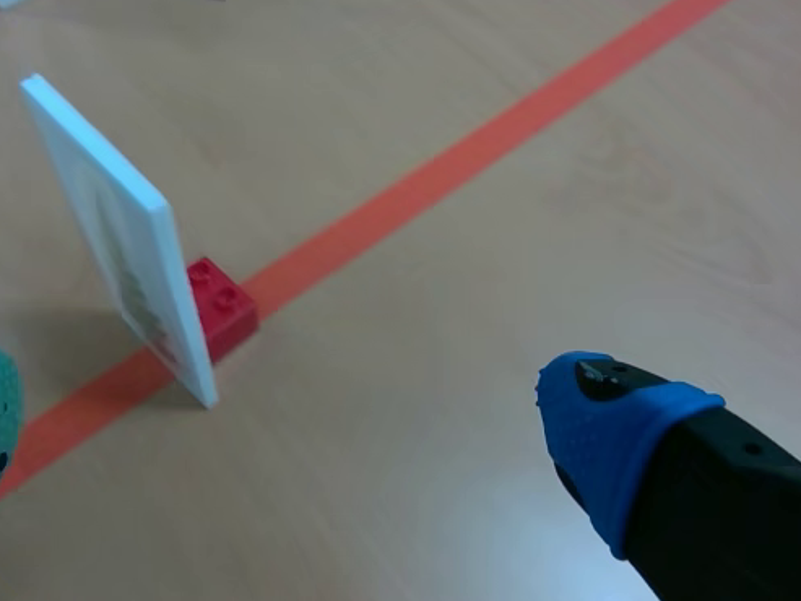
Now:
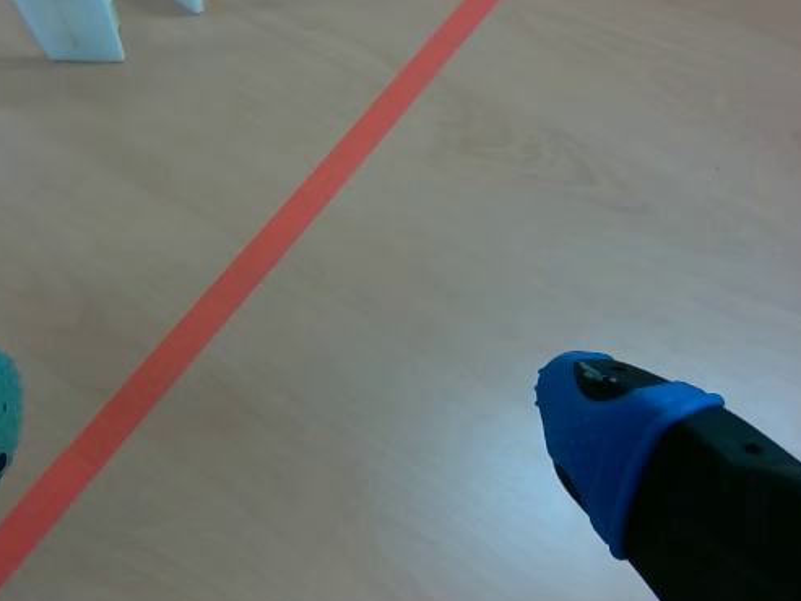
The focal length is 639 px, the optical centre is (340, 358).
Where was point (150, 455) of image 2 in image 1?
[101, 478]
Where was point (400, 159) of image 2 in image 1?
[520, 188]
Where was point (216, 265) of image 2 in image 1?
[256, 262]
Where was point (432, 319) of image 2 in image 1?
[505, 403]
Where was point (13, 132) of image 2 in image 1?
[82, 52]
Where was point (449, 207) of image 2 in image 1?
[566, 262]
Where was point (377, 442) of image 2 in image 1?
[386, 548]
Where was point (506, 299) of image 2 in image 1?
hidden
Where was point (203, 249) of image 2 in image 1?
[247, 239]
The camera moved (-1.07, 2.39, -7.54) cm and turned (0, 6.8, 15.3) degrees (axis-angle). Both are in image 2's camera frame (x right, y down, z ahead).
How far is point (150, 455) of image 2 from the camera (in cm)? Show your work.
Same point in image 1: (101, 478)
Lens distortion: small
Corrected for the turn = (101, 478) rotated by (0, -6.8, -15.3) degrees = (54, 556)
Disparity in y = 556 - 455 = 101 px
Pixels from centre = 556 - 358 = 198 px
Depth = (focal length * move down - pixels from centre * move ahead) / disparity = (639 * 2.39 - 198 * (-7.54)) / 101 = (1527.21 - (-1492.92)) / 101 = 3020.13 / 101 = 29.9 cm
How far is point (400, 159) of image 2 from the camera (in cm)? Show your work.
Same point in image 1: (520, 188)
Lens distortion: small
Corrected for the turn = (520, 188) rotated by (0, -6.8, -15.3) degrees = (392, 161)
Disparity in x = 392 - 400 = -8 px, too small to triangulate
Depth by eye: about 37.3 cm
